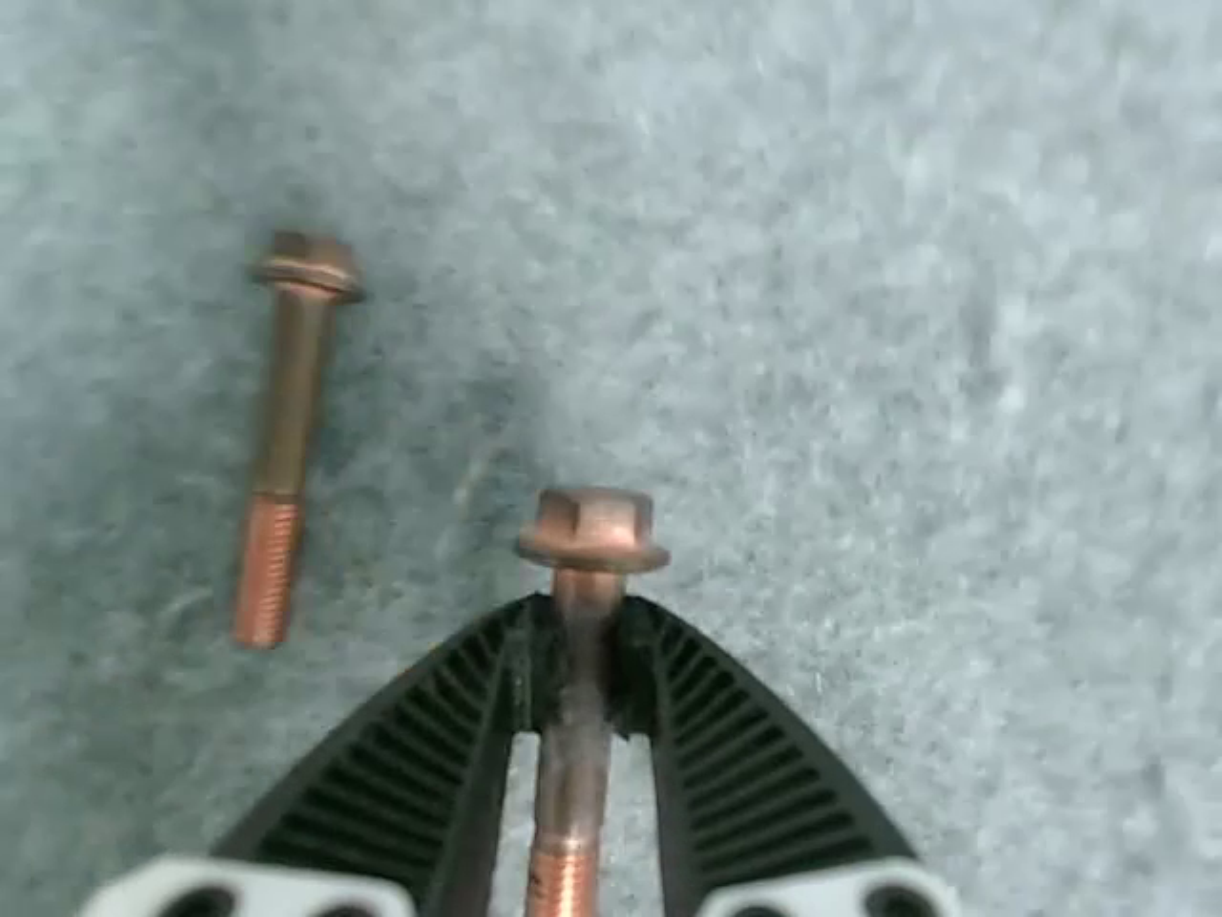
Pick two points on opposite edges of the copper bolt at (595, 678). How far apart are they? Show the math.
True span ≈ 4.7 cm
Edge pixels: (591, 487), (600, 835)
Apparent span = √((600 − 591)² + (835 − 487)²) = 348 px
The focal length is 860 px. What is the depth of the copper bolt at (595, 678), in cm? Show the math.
Depth = focal length × true span ÷ apparent span = 860 × 4.7 ÷ 348 = 11.6 cm
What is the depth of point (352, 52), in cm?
16.7
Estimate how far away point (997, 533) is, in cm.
15.3
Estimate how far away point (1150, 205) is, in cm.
15.6
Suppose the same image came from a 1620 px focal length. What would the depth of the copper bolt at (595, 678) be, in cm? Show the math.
Depth = focal length × true span ÷ apparent span = 1620 × 4.7 ÷ 348 = 21.9 cm
